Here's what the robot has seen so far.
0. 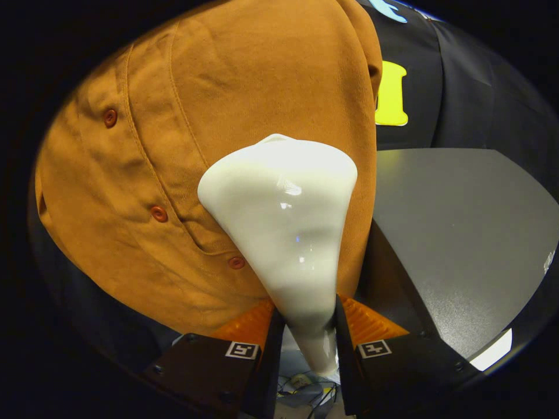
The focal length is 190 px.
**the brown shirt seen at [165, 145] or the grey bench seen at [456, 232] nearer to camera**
the brown shirt

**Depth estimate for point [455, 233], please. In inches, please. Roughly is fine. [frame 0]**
roughly 5 in

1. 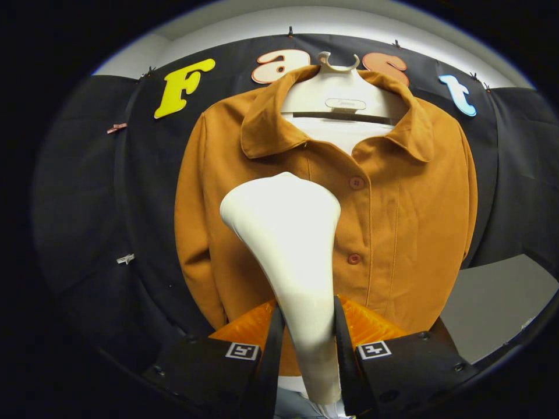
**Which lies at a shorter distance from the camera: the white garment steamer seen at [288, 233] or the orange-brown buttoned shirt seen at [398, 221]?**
the white garment steamer

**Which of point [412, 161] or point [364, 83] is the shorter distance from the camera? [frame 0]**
point [364, 83]

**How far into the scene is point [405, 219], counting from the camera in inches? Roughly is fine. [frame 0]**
roughly 6 in

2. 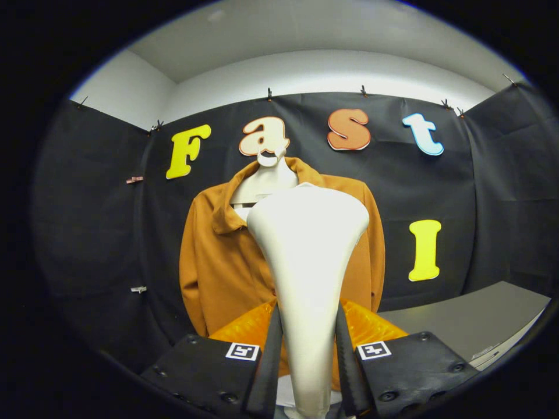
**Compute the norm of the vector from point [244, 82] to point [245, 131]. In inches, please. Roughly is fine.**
roughly 23 in

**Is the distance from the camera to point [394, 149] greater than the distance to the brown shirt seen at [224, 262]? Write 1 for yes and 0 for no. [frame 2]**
1

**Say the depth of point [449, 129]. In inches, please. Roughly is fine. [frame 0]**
roughly 20 in

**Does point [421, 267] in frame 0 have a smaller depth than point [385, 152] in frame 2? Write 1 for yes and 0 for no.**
1

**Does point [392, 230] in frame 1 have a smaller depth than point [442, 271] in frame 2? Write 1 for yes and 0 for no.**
1

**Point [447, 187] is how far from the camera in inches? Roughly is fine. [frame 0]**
roughly 7 in

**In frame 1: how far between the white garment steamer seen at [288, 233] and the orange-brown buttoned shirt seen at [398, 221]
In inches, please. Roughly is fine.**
roughly 6 in

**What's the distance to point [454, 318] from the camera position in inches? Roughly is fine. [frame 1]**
roughly 7 in

